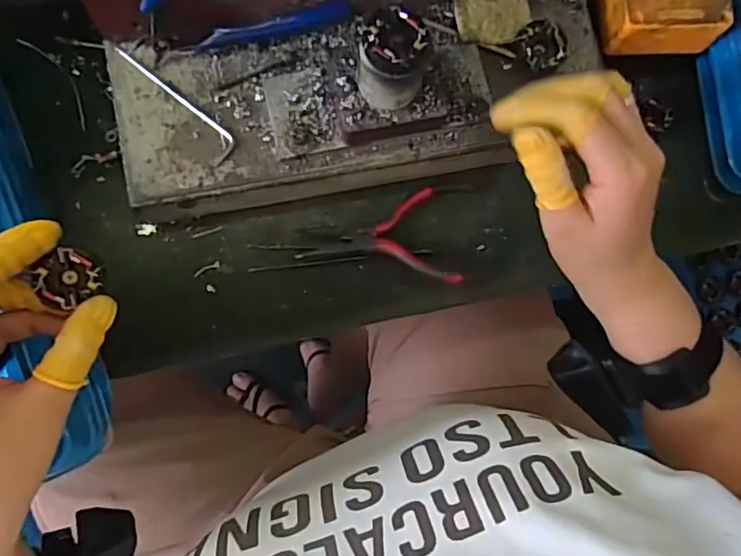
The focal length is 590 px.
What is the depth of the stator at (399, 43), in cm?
28.4
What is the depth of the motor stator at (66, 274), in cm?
28.2
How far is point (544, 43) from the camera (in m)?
0.357
